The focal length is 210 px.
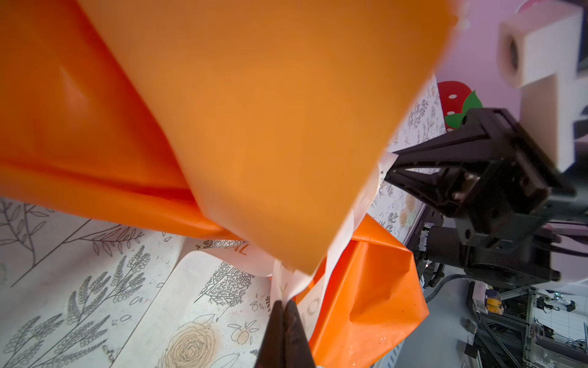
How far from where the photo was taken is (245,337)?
18.3 centimetres

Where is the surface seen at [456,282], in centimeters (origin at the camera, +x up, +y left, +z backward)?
(-21.8, -44.9, -53.4)

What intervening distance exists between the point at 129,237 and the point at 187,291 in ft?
0.18

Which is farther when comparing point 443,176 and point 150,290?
point 443,176

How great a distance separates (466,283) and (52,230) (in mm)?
837

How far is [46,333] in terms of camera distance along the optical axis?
0.11 meters

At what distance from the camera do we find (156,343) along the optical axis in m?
0.14

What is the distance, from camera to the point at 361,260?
0.18 meters

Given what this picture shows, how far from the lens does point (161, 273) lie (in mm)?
144

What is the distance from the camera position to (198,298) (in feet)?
0.52

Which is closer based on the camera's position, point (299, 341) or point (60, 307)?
point (299, 341)

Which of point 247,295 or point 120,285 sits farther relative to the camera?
point 247,295

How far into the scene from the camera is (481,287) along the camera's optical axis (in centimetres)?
57.6

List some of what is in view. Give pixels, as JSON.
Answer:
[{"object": "orange paper", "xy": [254, 127]}, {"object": "ribbon", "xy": [288, 280]}]

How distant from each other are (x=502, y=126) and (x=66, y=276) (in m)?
0.31

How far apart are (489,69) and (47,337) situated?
716mm

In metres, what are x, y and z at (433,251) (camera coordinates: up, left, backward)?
(-0.097, -0.266, -0.364)

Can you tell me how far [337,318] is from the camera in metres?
0.18
